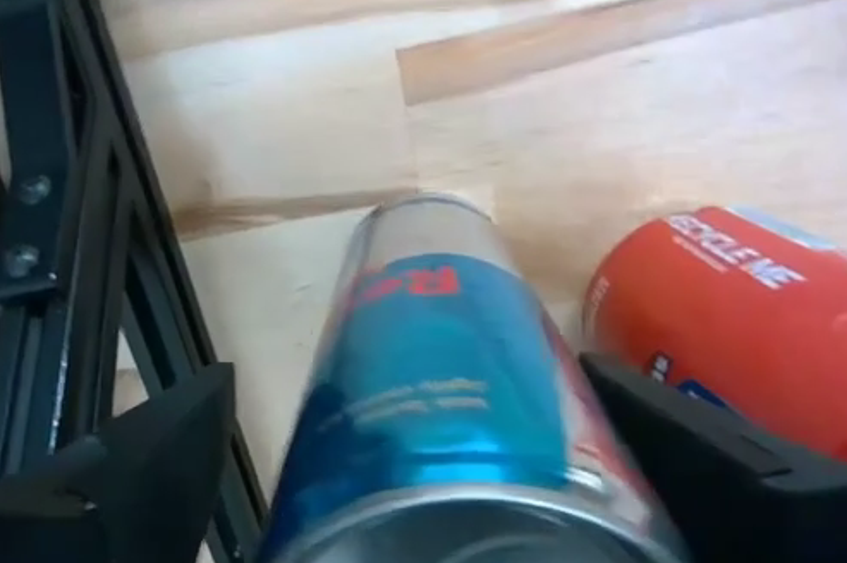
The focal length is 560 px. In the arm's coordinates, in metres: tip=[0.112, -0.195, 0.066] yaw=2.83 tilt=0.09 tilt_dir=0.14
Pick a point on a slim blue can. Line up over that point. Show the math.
Slim blue can: pixel (452, 405)
Where the gripper would land: (394, 253)
Error right in the picture ≈ 0.006 m
Error up in the picture ≈ 0.021 m, ignoring height (the point only appears below the landing spot because of the viewpoint)
Picture right, in the arm's axes = (cos(yaw), sin(yaw)) = (cos(2.83), sin(2.83)) = (-0.952, 0.307)
Picture up, in the arm's axes = (-sin(yaw), cos(yaw)) = (-0.307, -0.952)
Move = error right × picture right + error up × picture up = 0.006 × (-0.952, 0.307) + 0.021 × (-0.307, -0.952) = (-0.012, -0.018) m
Target = tip + move = (0.112, -0.195) + (-0.012, -0.018) = (0.100, -0.213) m
Length of the move = √((-0.012)² + (-0.018)²) = 0.022 m
Already lined up (within 0.02 m)? 0.022 ≥ 0.02, so no
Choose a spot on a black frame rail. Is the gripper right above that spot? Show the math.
Black frame rail: pixel (48, 236)
Where the gripper would land: (394, 253)
Error right in the picture ≈ -0.085 m
Error up in the picture ≈ 0.021 m
Picture right, in the arm's axes = (cos(yaw), sin(yaw)) = (cos(2.83), sin(2.83)) = (-0.952, 0.307)
Picture up, in the arm's axes = (-sin(yaw), cos(yaw)) = (-0.307, -0.952)
Move = error right × picture right + error up × picture up = -0.085 × (-0.952, 0.307) + 0.021 × (-0.307, -0.952) = (0.074, -0.046) m
Target = tip + move = (0.112, -0.195) + (0.074, -0.046) = (0.186, -0.241) m
Length of the move = √(0.074² + (-0.046)²) = 0.087 m
Lined up (within 0.02 m)? 0.087 ≥ 0.02, so no
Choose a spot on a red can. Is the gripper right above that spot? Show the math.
Red can: pixel (753, 321)
Where the gripper would land: (394, 253)
Error right in the picture ≈ 0.066 m
Error up in the picture ≈ 0.014 m, ignoring height (the point only appears below the landing spot because of the viewpoint)
Picture right, in the arm's axes = (cos(yaw), sin(yaw)) = (cos(2.83), sin(2.83)) = (-0.952, 0.307)
Picture up, in the arm's axes = (-sin(yaw), cos(yaw)) = (-0.307, -0.952)
Move = error right × picture right + error up × picture up = 0.066 × (-0.952, 0.307) + 0.014 × (-0.307, -0.952) = (-0.067, 0.007) m
Target = tip + move = (0.112, -0.195) + (-0.067, 0.007) = (0.045, -0.188) m
Length of the move = √((-0.067)² + 0.007²) = 0.067 m
Lined up (within 0.02 m)? 0.067 ≥ 0.02, so no
